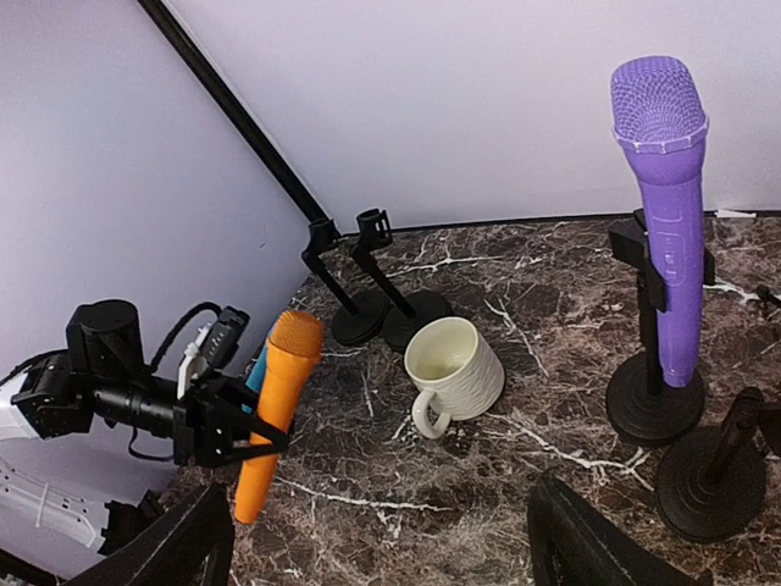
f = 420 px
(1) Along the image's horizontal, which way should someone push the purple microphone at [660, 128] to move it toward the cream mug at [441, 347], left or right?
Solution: left
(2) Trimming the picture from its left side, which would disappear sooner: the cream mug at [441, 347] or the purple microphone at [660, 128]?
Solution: the cream mug
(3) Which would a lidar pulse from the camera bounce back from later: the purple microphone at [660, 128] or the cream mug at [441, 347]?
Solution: the cream mug
